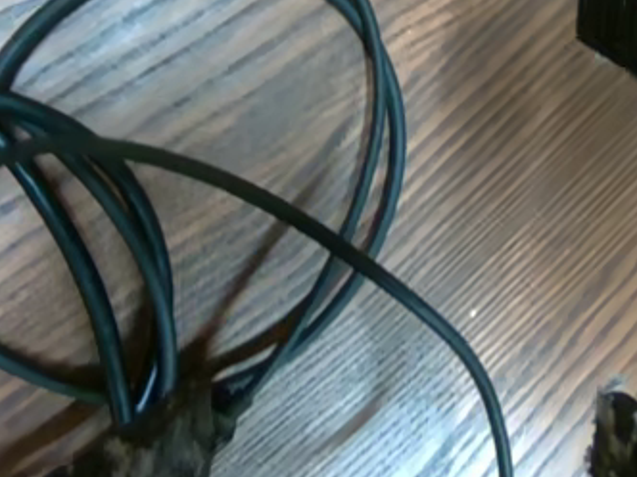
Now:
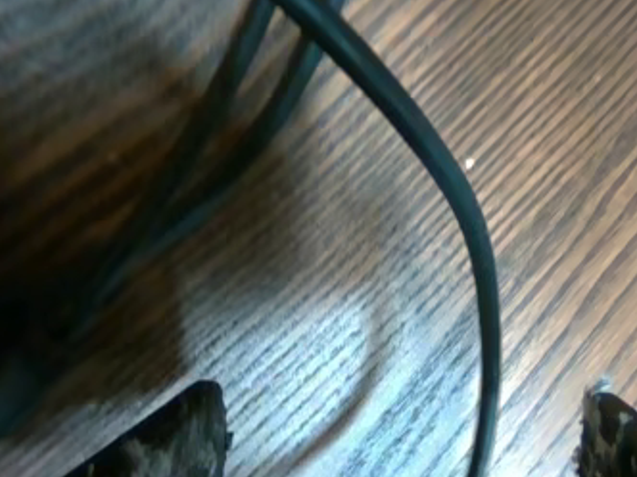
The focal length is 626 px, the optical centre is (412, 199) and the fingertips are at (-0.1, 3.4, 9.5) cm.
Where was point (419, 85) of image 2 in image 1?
[437, 266]
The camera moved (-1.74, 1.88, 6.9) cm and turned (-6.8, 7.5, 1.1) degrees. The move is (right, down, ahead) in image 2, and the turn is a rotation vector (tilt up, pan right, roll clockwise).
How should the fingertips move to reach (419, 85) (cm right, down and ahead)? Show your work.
Same point in image 1: (437, 266)
Lens distortion: small
Corrected for the turn = (437, 266) rotated by (6.8, -7.5, -1.1) degrees = (355, 192)
Disparity in y = 192 - 85 = 107 px
Pixels from centre = 192 - 199 = -7 px
Depth = (focal length * move down - pixels from centre * move ahead) / disparity = (626 * 1.88 - (-7) * 6.9) / 107 = (1176.88 - (-48.3)) / 107 = 1225.18 / 107 = 11.5 cm
Right of the camera = (x - centre x) * depth / focal length = (419 - 412) * 11.5 / 626 = 0.1 cm
Down from the camera = (y - centre y) * depth / focal length = (85 - 199) * 11.5 / 626 = -2.1 cm
Offset = (right, down, depth) - fingertips = (0.1, -2.1, 11.5) - (-0.1, 3.4, 9.5) = (0.2, -5.5, 2.0) cm
Between the fingers? no
